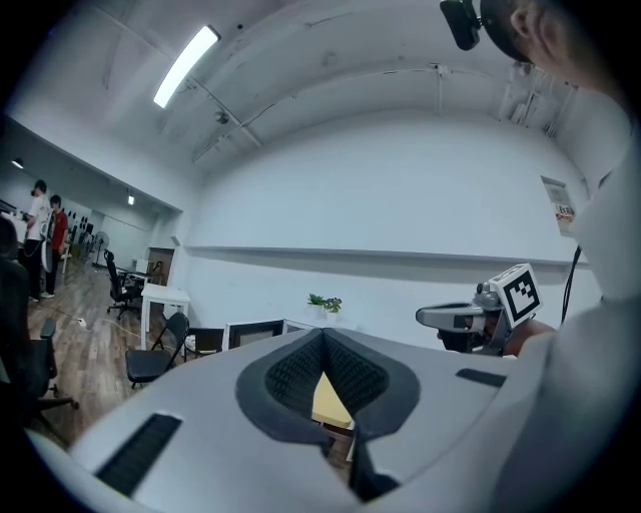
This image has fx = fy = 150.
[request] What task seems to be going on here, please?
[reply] Someone handling hand-held grippers, task unclear
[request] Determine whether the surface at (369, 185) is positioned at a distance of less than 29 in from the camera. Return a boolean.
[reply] False
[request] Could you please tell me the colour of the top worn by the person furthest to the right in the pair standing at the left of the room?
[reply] Red
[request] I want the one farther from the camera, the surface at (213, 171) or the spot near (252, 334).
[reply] The surface at (213, 171)
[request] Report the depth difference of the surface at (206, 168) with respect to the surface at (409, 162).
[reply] 52.4 in
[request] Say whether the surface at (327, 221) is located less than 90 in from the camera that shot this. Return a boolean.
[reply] True
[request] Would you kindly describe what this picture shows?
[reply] This is a fisheye view past a gripper's dark jaws into a white-walled room with black chairs, a small white table, green plants, two people standing in the background, and a person close by on the right next to another device bearing a black-and-white square marker.
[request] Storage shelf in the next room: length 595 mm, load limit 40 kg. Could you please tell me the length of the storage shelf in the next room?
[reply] The storage shelf in the next room is 595 mm long.
